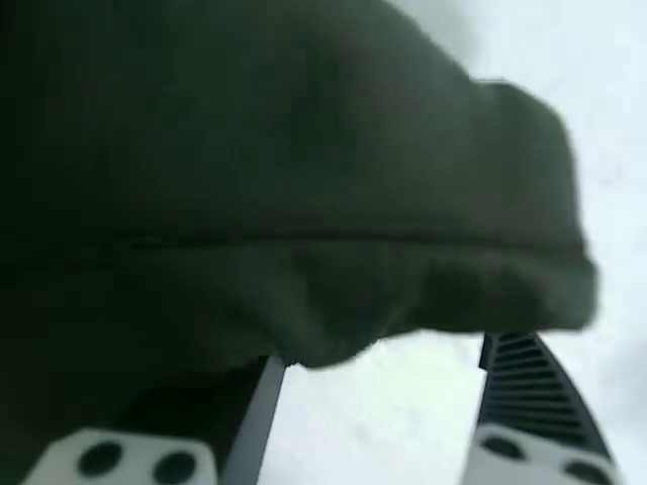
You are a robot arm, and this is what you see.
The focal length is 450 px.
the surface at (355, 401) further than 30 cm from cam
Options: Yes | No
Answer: No
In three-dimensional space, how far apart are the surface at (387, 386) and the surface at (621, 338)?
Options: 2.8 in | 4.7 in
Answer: 2.8 in
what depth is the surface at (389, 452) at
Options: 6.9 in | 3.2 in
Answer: 6.9 in
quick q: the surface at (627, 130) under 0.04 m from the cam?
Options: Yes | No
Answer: No
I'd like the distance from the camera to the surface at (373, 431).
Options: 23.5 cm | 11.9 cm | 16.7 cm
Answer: 16.7 cm
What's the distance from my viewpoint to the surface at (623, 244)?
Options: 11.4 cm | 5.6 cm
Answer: 11.4 cm
